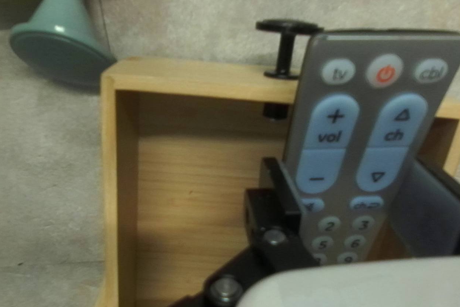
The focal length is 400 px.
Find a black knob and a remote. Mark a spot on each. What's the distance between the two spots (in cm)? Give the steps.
Black knob: pixel (291, 28), depth ≈ 16.7 cm
Remote: pixel (377, 73), depth ≈ 12.4 cm
Difference in the image plane ≈ 3.5 cm
Depth difference = 16.7 - 12.4 = 4.3 cm
Distance = √(difference in the image plane² + depth difference²) = √(3.5² + 4.3²) = 5.5 cm
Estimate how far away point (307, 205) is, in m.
0.16
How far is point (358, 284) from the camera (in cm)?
7.8
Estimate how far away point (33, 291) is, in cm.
31.3
